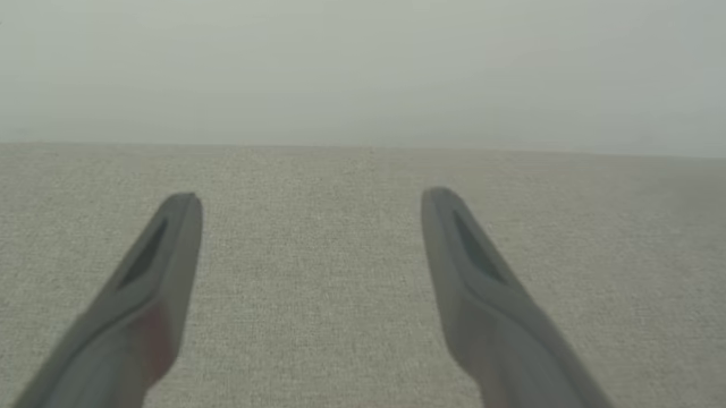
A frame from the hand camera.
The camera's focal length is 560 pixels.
What is the distance between the camera and the spot at pixel x=312, y=321?
312 mm
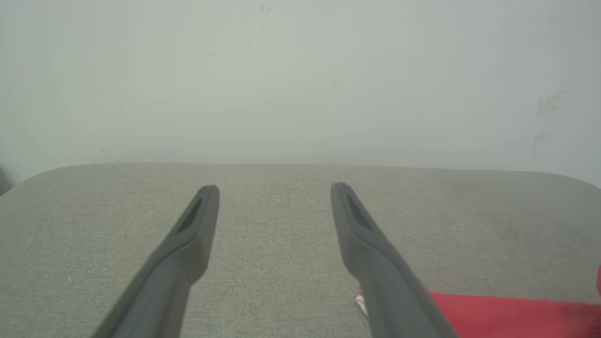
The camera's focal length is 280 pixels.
What is the distance between the camera and the spot at pixel x=397, y=53?
628 mm
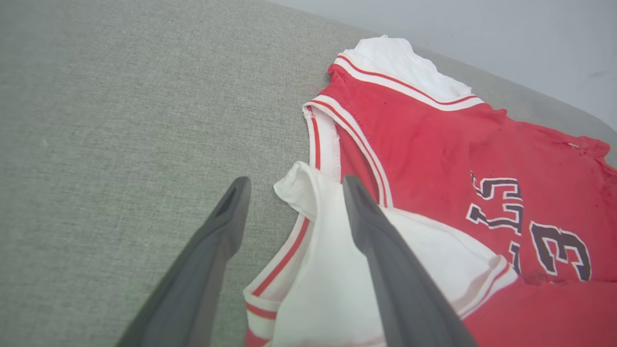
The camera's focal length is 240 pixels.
What is the distance between the camera and the spot at pixel x=564, y=287?
171 mm
